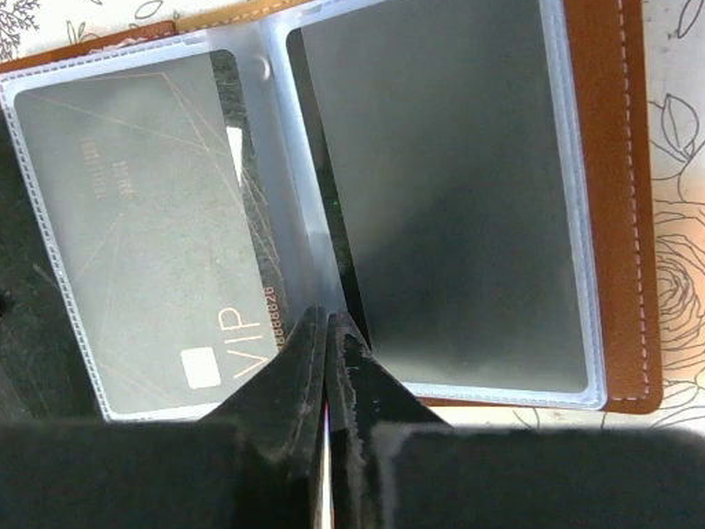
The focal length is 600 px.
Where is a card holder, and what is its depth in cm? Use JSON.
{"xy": [598, 73], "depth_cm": 10.7}
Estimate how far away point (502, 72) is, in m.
0.11
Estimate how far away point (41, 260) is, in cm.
15.1
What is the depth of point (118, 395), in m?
0.16
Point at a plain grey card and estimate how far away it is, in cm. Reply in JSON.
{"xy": [429, 62], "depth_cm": 11.8}
